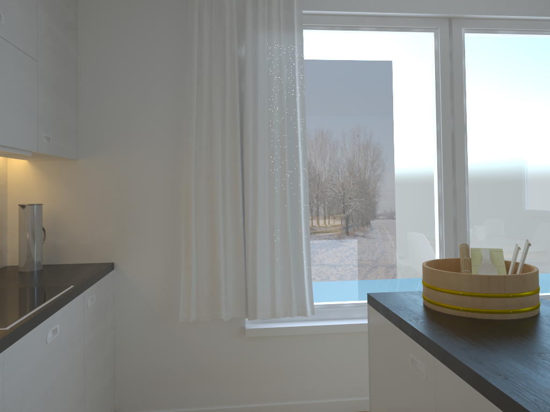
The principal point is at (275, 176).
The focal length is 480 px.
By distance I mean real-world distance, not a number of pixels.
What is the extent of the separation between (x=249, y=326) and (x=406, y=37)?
2.08m

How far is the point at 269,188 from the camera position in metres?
2.79

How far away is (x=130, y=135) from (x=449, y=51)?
208 cm

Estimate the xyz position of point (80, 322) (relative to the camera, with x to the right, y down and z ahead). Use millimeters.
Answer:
(-865, 650, 2112)

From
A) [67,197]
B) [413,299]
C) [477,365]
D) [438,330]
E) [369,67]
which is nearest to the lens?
[477,365]

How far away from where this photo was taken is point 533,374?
3.45 ft

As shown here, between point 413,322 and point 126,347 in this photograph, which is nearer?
point 413,322

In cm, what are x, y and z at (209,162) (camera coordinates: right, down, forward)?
(-39, -8, 278)

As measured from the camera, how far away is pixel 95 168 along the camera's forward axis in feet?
9.10

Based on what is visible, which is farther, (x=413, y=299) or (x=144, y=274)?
(x=144, y=274)

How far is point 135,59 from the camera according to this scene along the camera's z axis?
282cm

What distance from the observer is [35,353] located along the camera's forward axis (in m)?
1.61

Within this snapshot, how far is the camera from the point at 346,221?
9.91ft

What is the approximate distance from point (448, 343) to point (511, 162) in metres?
2.25

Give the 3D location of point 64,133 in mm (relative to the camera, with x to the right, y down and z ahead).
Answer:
(-1123, -225, 2532)

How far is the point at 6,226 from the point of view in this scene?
271cm

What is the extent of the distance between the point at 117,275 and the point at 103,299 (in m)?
0.26

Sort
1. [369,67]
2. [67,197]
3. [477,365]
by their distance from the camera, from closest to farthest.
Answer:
[477,365] < [67,197] < [369,67]

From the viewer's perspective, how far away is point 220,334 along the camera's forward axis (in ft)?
9.27

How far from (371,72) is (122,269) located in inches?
77.3

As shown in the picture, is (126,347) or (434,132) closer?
(126,347)

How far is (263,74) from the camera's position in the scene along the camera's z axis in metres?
2.82

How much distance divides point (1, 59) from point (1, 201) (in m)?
1.12
